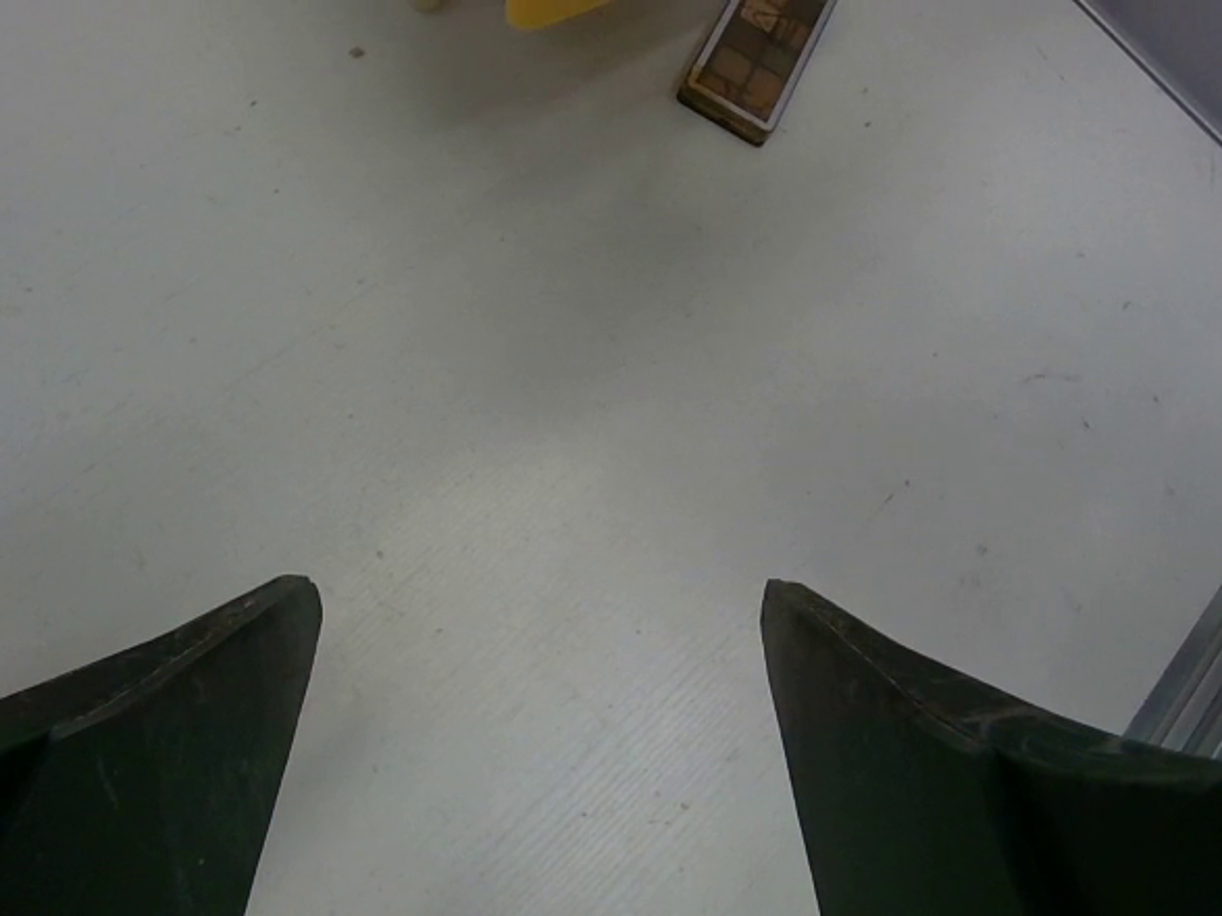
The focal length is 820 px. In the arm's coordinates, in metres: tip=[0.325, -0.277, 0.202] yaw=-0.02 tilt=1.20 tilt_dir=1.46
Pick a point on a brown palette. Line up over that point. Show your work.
Brown palette: at (756, 53)
Going straight down, the gripper lands at: (448, 687)
Offset right in the image ≈ 0.144 m
Offset up in the image ≈ 0.326 m
Image right, in the arm's axes = (cos(yaw), sin(yaw)) = (cos(-0.02), sin(-0.02)) = (1.000, -0.020)
Image up, in the arm's axes = (-sin(yaw), cos(yaw)) = (0.020, 1.000)
Move = offset right * image right + offset up * image up = 0.144 * (1.000, -0.020) + 0.326 * (0.020, 1.000) = (0.151, 0.323) m
Target = tip + move = (0.325, -0.277) + (0.151, 0.323) = (0.476, 0.046) m
Distance to move = sqrt(0.151^2 + 0.323^2) = 0.357 m
Already lined up (within 0.02 m)? 0.357 >= 0.02, so no
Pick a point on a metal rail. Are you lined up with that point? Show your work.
Metal rail: at (1204, 667)
Going straight down, the gripper lands at: (448, 687)
Offset right in the image ≈ 0.369 m
Offset up in the image ≈ 0.017 m
Image right, in the arm's axes = (cos(yaw), sin(yaw)) = (cos(-0.02), sin(-0.02)) = (1.000, -0.020)
Image up, in the arm's axes = (-sin(yaw), cos(yaw)) = (0.020, 1.000)
Move = offset right * image right + offset up * image up = 0.369 * (1.000, -0.020) + 0.017 * (0.020, 1.000) = (0.369, 0.010) m
Target = tip + move = (0.325, -0.277) + (0.369, 0.010) = (0.694, -0.267) m
Distance to move = sqrt(0.369^2 + 0.010^2) = 0.369 m
Lined up (within 0.02 m)? 0.369 >= 0.02, so no
